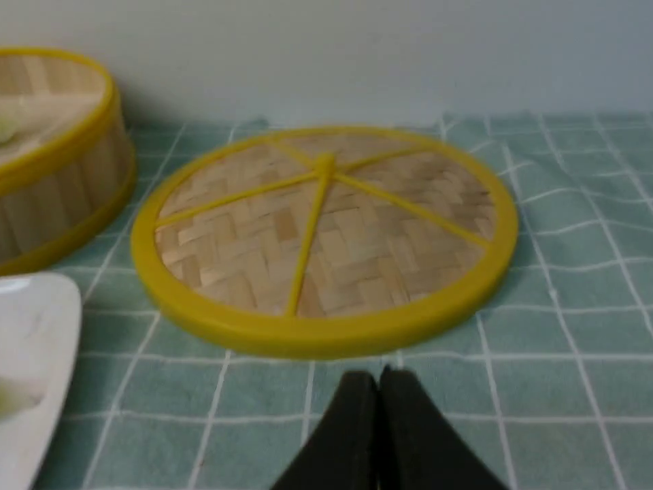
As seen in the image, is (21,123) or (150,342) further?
(21,123)

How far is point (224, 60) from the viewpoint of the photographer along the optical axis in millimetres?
524

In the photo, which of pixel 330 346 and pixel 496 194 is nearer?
pixel 330 346

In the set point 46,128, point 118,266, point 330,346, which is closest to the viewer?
point 330,346

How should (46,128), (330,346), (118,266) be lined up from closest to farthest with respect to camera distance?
(330,346), (118,266), (46,128)

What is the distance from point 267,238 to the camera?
375 mm

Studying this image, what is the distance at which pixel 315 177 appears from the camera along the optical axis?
0.43m

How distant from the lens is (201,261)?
1.182 ft

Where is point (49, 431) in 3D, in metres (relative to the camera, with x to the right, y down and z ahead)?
(-0.118, 0.080, 0.266)

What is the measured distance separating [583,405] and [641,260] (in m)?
0.13

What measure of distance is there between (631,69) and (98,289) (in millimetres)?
453

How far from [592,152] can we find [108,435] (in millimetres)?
411

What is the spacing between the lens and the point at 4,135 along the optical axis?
1.499 ft

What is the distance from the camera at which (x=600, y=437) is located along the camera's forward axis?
0.27 meters

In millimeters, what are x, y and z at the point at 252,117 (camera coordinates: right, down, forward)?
(-67, -114, 556)

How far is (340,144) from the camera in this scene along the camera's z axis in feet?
1.56

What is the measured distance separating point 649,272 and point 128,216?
342 millimetres

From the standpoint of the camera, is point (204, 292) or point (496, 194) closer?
point (204, 292)

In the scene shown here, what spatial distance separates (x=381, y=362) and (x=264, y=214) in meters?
0.13

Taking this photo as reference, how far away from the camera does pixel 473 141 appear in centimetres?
51.3

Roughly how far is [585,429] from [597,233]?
165 mm

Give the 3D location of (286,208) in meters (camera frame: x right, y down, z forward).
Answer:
(-0.026, -0.024, 0.399)

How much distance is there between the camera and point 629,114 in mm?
545
